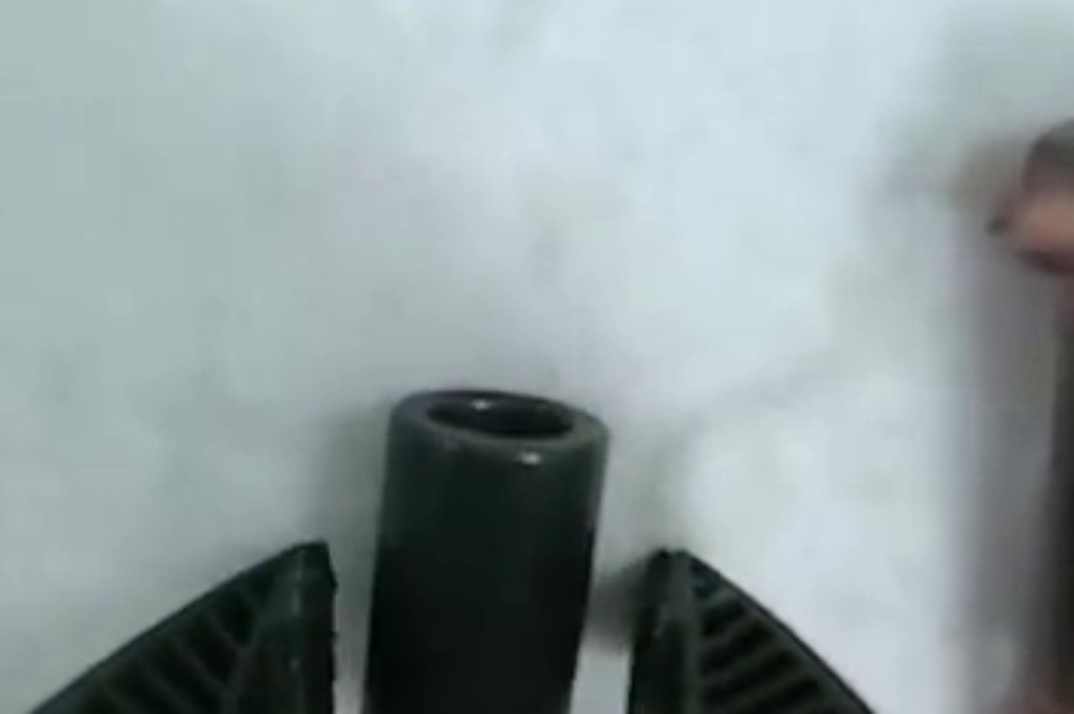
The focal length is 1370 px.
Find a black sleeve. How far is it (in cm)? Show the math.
Location: (480, 678)
Opposite edges: (369, 605), (581, 631)
Apparent span = sqrt((581 - 369)**2 + (631 - 605)**2) = 214 px
Physical span ~ 2.0 cm
Distance = focal length * physical span / apparent span = 1370 * 2.0 / 214 = 12.8 cm
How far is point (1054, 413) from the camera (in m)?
0.120
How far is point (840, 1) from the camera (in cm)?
11.6
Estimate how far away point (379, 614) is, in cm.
12.7
